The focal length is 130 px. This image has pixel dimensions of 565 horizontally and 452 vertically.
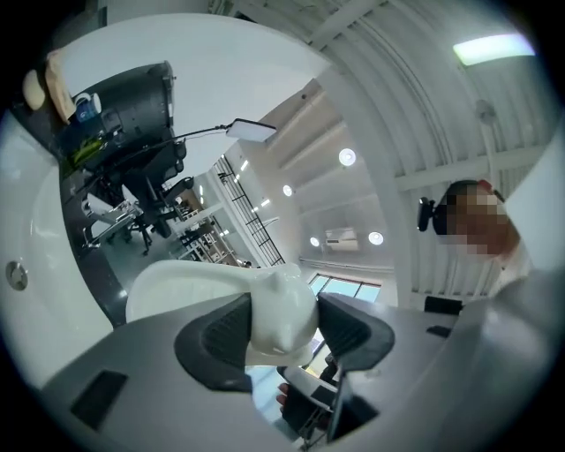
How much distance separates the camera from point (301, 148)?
21.194ft

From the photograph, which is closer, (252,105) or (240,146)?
(252,105)

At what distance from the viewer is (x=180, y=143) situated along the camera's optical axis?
4.074 ft

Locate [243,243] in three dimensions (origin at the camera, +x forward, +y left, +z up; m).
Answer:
(6.797, 2.133, -0.887)

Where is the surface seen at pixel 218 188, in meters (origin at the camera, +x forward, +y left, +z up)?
(6.283, 3.336, 1.937)

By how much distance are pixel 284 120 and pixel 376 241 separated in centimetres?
715.4

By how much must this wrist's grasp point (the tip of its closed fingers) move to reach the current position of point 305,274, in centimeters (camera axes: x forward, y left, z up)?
(751.4, -124.4, -279.2)

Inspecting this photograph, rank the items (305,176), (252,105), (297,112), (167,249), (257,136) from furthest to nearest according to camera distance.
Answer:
(305,176), (297,112), (167,249), (252,105), (257,136)

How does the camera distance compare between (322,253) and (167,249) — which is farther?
(322,253)

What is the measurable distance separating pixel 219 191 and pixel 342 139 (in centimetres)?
622.5

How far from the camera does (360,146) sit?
1.225m

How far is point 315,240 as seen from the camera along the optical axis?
696.4cm

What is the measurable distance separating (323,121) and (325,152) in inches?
55.69

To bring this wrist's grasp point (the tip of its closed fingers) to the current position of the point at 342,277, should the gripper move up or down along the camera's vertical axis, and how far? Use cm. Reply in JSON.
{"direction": "down", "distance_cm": 242.2}

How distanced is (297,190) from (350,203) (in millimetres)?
3255

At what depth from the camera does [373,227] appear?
527.2 centimetres

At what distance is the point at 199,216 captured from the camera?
5518 millimetres

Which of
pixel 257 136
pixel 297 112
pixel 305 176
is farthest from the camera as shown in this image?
pixel 305 176

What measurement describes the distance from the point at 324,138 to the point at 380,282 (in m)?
6.627

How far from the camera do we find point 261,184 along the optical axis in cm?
756.7

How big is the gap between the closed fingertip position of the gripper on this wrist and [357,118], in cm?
178.2

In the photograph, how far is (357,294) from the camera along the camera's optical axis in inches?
190.92

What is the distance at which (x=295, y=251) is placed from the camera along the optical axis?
8.681m

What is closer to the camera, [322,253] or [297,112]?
[297,112]

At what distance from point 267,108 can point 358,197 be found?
476.9 centimetres

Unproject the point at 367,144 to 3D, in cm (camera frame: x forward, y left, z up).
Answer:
(118.5, -91.6, 89.9)

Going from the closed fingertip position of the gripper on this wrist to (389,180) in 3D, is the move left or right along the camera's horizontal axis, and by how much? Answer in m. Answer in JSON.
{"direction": "right", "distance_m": 1.186}
